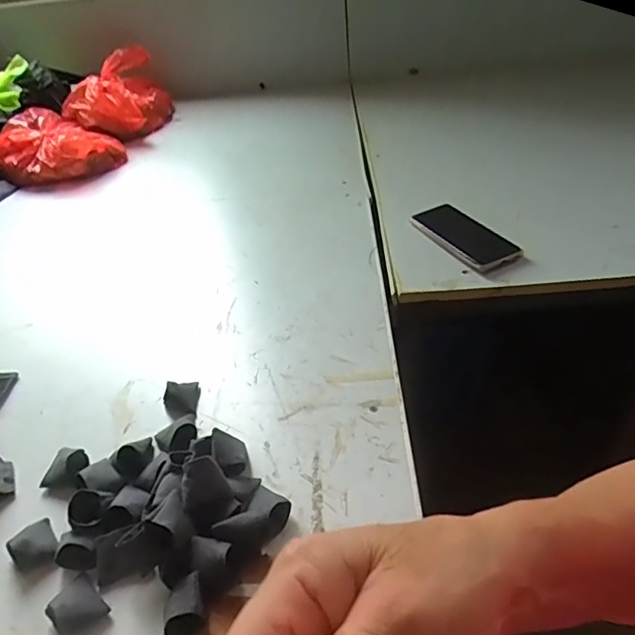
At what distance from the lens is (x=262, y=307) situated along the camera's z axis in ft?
2.21

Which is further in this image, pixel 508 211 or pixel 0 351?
pixel 508 211

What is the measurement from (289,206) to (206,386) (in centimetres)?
37.2

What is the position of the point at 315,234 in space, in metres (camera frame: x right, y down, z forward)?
(-0.003, -0.125, 0.780)

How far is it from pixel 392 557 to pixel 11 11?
153.0 cm

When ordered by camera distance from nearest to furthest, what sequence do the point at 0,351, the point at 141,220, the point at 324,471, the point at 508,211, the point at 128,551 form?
the point at 128,551 → the point at 324,471 → the point at 0,351 → the point at 141,220 → the point at 508,211

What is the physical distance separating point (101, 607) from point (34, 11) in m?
1.37

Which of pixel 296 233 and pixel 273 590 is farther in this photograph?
pixel 296 233

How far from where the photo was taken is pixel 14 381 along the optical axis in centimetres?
60.8

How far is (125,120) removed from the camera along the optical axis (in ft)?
3.59

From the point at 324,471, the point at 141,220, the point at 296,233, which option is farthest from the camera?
the point at 141,220

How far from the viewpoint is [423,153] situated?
796mm

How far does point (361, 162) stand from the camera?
0.93 metres

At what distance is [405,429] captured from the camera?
50.7 cm

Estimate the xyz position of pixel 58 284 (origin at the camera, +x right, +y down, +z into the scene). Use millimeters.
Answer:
(-377, -48, 755)

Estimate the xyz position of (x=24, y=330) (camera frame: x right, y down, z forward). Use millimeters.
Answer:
(-382, 16, 675)

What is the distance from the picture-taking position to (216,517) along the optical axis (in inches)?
16.88

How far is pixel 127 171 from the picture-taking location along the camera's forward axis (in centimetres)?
102.5

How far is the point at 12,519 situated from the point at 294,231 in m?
0.51

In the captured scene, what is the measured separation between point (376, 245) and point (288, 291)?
15.1 cm

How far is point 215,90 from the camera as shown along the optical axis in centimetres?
135.3

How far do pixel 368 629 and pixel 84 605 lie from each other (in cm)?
34.0
